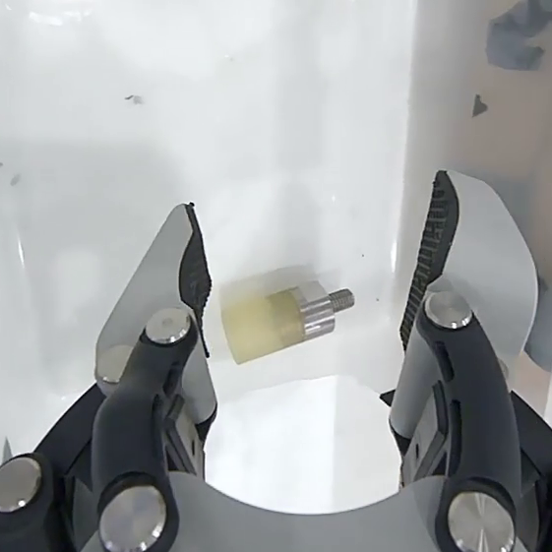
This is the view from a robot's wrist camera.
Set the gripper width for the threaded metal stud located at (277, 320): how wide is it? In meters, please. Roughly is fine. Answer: The threaded metal stud located at (277, 320): about 0.03 meters.
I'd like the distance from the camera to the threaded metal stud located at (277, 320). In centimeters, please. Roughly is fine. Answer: Depth: 21 centimeters.
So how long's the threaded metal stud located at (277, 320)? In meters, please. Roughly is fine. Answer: It comes to about 0.06 meters.
